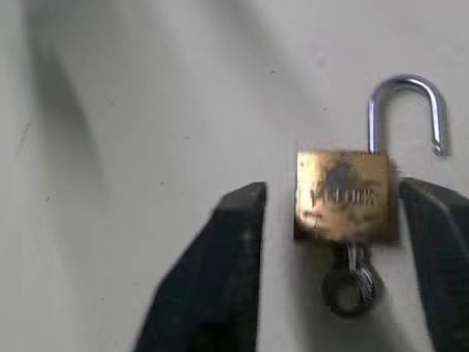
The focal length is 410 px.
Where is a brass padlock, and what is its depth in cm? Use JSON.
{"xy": [344, 193], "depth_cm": 10.5}
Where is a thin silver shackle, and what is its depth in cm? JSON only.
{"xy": [418, 83], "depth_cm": 11.2}
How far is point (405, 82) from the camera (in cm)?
11.4
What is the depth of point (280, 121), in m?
0.12
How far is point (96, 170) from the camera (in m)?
0.15
